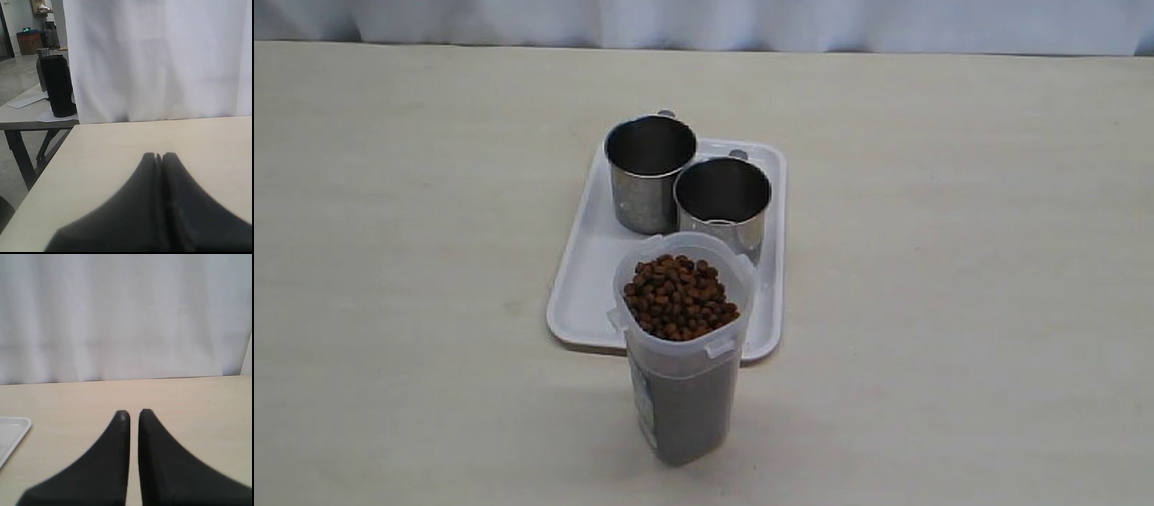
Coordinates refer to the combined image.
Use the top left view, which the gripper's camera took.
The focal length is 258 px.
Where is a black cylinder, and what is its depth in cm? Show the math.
Position in the image: (57, 86)
Endpoints: (52, 55), (67, 116)
Size in pixels = sqrt((67 - 52)^2 + (116 - 55)^2) = 63 px
Physical size: about 18.1 cm
Distance = focal length * physical size / size in pixels = 258 * 18.1 / 63 = 74.1 cm
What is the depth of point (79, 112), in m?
0.675
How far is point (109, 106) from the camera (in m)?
0.670
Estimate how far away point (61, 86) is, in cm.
74.1
